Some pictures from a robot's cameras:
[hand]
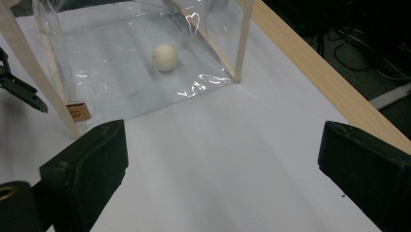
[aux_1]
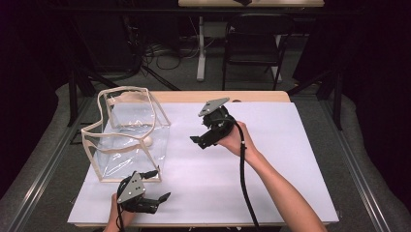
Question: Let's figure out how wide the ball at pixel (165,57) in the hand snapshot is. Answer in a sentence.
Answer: Measured across, the ball at pixel (165,57) in the hand snapshot comes to 4.2 cm.

